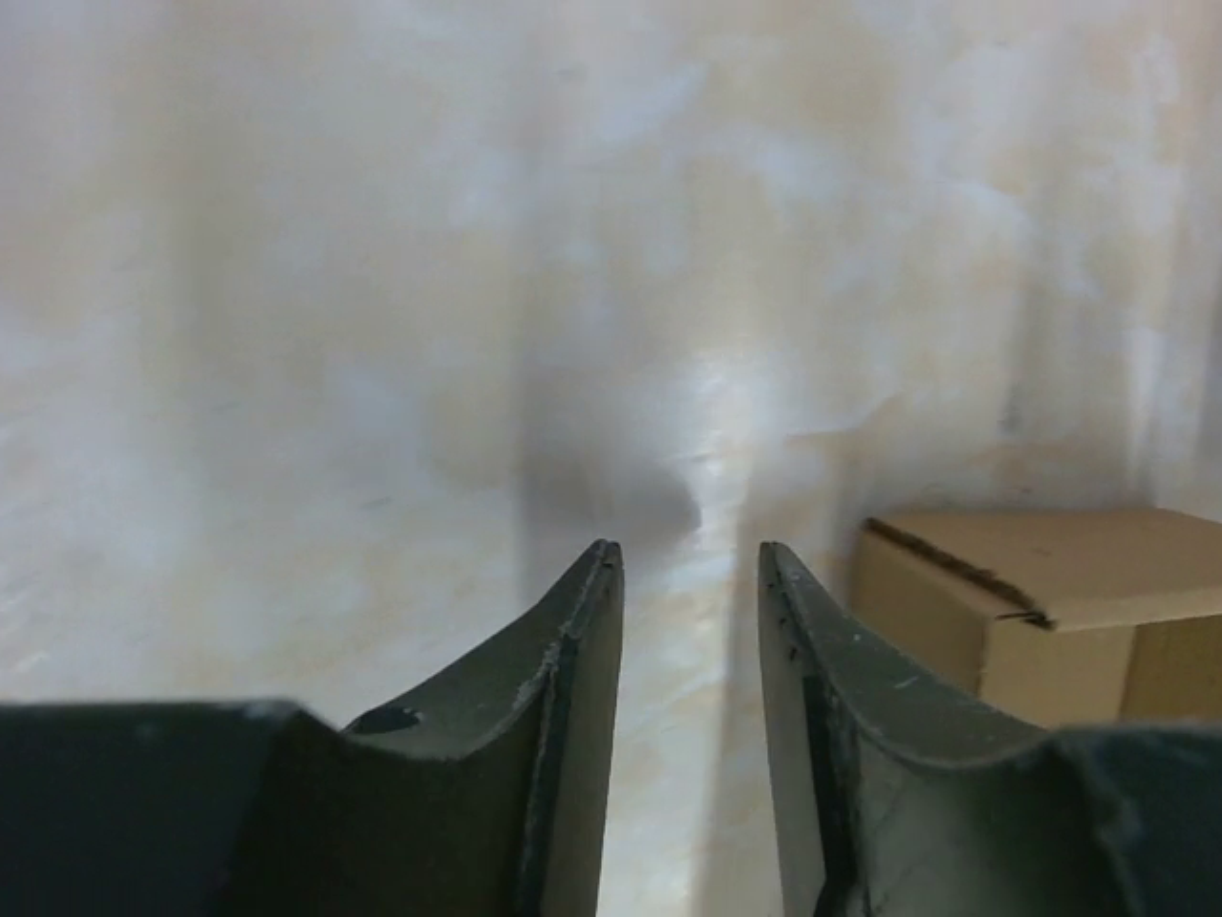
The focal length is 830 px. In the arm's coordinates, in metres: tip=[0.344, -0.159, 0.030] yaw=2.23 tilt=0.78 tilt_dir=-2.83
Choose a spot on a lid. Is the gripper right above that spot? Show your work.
Lid: pixel (1106, 568)
Where the gripper would land: (664, 545)
Error right in the picture ~ 0.078 m
Error up in the picture ~ -0.002 m
Picture right, in the arm's axes = (cos(yaw), sin(yaw)) = (cos(2.23), sin(2.23)) = (-0.612, 0.790)
Picture up, in the arm's axes = (-sin(yaw), cos(yaw)) = (-0.790, -0.612)
Move = error right * picture right + error up * picture up = 0.078 * (-0.612, 0.790) + (-0.002) * (-0.790, -0.612) = (-0.046, 0.063) m
Goal = tip + move = (0.344, -0.159) + (-0.046, 0.063) = (0.298, -0.096) m
Distance to move = sqrt((-0.046)**2 + 0.063**2) = 0.078 m
Lined up (within 0.02 m)? 0.078 >= 0.02, so no
